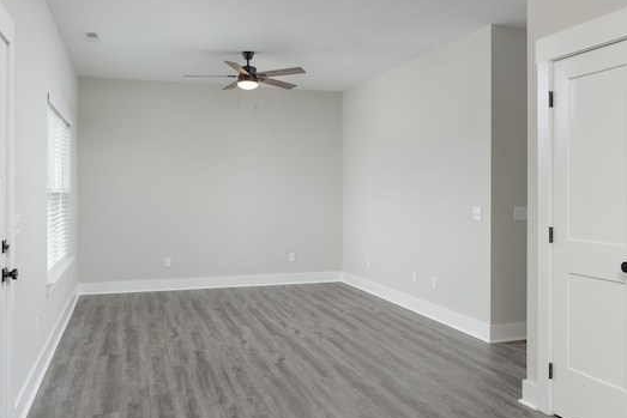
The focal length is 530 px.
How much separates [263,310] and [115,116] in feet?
11.0

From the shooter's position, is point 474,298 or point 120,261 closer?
point 474,298

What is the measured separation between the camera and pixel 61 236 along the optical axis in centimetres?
544

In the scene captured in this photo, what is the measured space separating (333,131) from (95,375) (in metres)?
5.24

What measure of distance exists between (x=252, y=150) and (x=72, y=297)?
3114 millimetres

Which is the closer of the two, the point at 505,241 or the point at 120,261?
the point at 505,241

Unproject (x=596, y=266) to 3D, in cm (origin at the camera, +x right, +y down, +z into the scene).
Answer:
(155, 31, 290)

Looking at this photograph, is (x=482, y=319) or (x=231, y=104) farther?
(x=231, y=104)

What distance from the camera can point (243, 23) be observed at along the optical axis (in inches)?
184

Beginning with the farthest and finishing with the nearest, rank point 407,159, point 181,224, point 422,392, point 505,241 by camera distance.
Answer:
1. point 181,224
2. point 407,159
3. point 505,241
4. point 422,392

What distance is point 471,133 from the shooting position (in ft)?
16.7

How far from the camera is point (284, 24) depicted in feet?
15.5

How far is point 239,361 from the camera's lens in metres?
4.17

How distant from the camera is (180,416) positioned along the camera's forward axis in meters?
3.13

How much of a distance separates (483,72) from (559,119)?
192cm

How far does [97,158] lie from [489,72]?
5005 mm

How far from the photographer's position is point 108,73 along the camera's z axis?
6.66 meters

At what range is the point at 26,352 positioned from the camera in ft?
10.7

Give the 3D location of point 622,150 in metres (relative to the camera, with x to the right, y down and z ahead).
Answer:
(1.59, -0.30, 2.73)

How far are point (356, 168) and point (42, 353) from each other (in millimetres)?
4878

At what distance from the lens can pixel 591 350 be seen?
294cm

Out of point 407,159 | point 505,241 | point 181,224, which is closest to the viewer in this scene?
point 505,241

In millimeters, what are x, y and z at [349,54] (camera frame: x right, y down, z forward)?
(397, -1709, 5789)
